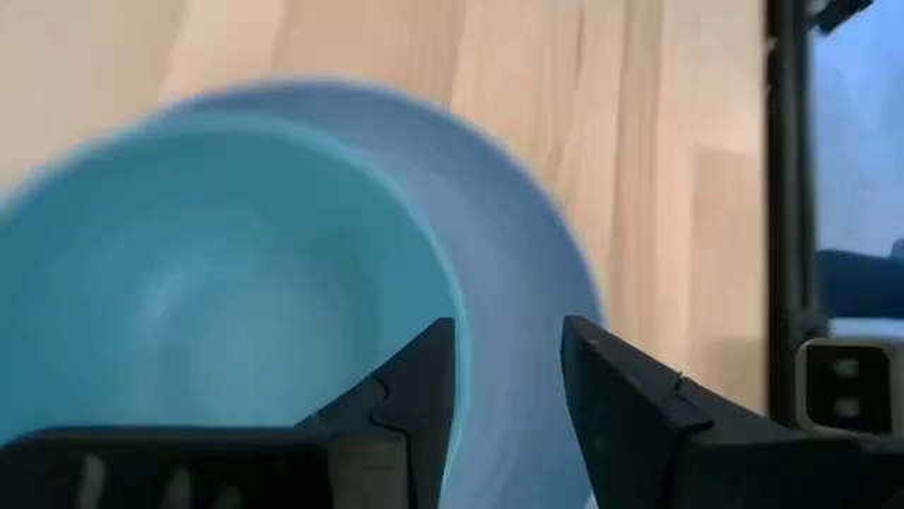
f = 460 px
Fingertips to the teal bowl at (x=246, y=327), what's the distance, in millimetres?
138 mm
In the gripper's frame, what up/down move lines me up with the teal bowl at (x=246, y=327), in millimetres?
down by 41 mm
